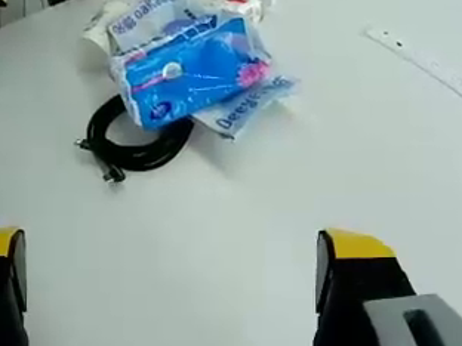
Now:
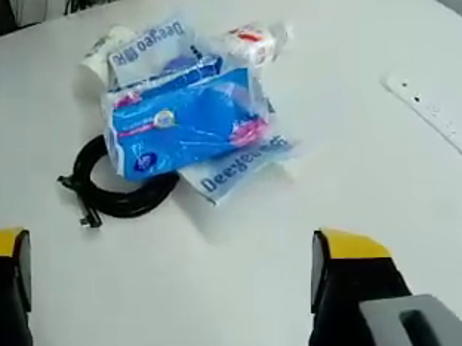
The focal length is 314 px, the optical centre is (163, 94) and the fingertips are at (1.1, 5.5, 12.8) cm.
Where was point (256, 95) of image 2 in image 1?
[254, 42]
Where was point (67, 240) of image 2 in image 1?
[90, 197]
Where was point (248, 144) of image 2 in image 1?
[252, 84]
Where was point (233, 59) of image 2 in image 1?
[227, 14]
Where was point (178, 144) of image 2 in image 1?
[188, 91]
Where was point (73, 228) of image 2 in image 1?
[95, 185]
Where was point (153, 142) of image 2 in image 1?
[165, 92]
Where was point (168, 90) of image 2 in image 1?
[171, 45]
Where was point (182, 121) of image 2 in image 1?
[189, 71]
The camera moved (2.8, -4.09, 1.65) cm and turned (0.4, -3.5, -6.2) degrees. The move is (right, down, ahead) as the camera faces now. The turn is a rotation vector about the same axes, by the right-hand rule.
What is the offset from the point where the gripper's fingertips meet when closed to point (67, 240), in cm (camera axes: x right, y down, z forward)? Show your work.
Match in image 1: (90, 197)
Lens distortion: too large to triangulate
Depth by eye ≈ 24.4 cm
Right of the camera ≈ -8.5 cm
Down from the camera ≈ 12.8 cm
From the fingertips = (right, down, depth) - fingertips = (-8.5, 12.8, 24.4) - (1.1, 5.5, 12.8) = (-9.6, 7.3, 11.6) cm
Between the fingers? no
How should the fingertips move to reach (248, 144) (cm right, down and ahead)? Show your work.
Match in image 1: (252, 84)
Lens distortion: small
Without the rotation = (252, 84) rotated by (-0.4, 3.5, 6.2) degrees = (274, 97)
Disparity in y = 97 - 144 = -47 px
Pixels from centre = 97 - 94 = 3 px
Depth = (focal length × move down - pixels from centre × move ahead) / disparity = (314 × (-4.09) - 3 × 1.65) / (-47) = (-1284.26 - 4.95) / (-47) = -1289.21 / (-47) = 27.4 cm
Right of the camera ≈ 7.7 cm
Down from the camera ≈ 4.5 cm
From the fingertips = (right, down, depth) - fingertips = (7.7, 4.5, 27.4) - (1.1, 5.5, 12.8) = (6.6, -1.0, 14.6) cm
Between the fingers? no
